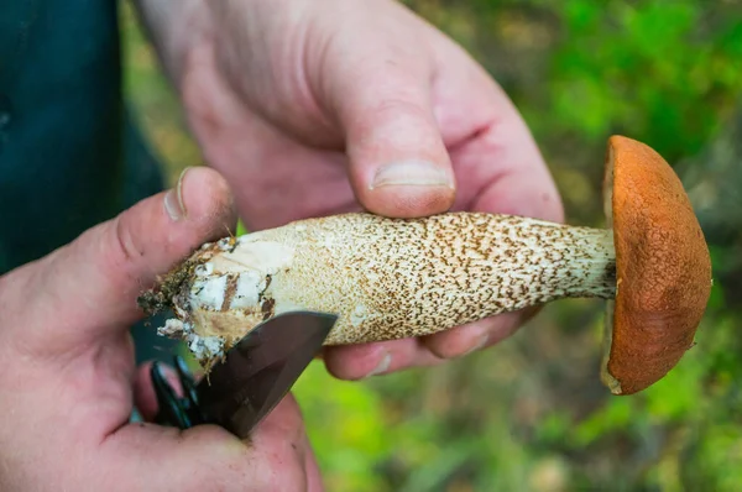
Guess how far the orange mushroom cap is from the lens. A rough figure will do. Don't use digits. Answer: Twenty centimetres
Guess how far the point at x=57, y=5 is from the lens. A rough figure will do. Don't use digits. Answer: Twenty-six centimetres
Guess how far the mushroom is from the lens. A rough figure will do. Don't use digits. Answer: Twenty-three centimetres
